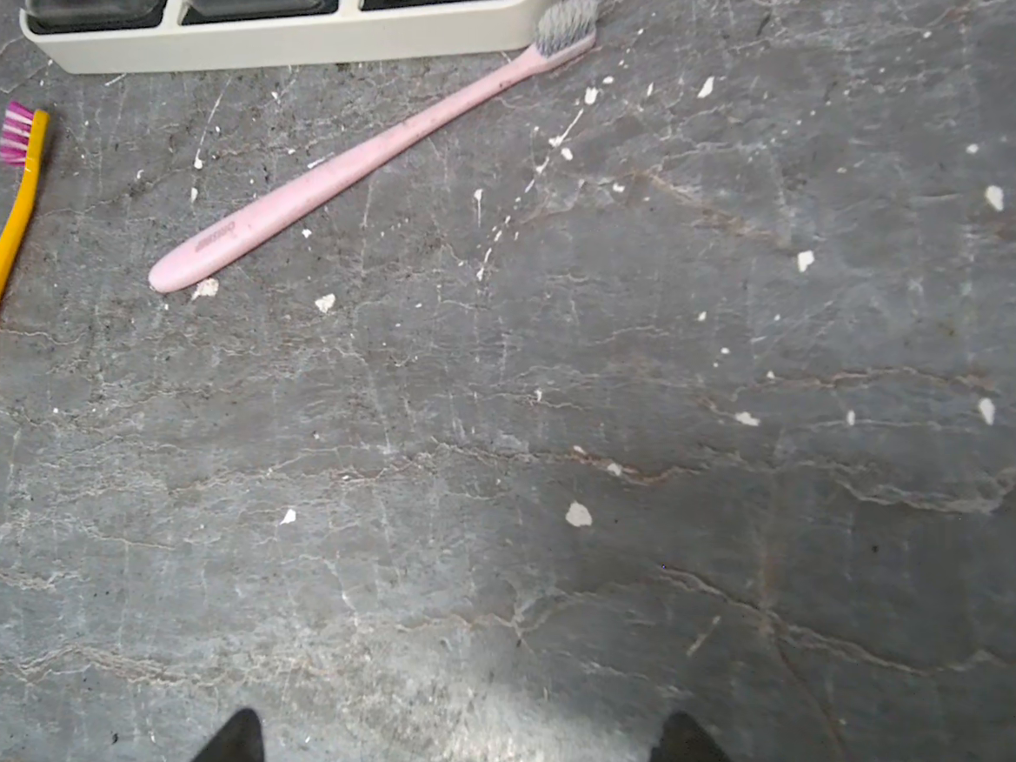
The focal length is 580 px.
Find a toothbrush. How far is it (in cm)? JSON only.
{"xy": [566, 30], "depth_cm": 19.1}
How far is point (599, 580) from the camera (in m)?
0.174
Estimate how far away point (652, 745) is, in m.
0.164
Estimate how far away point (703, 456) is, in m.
0.173
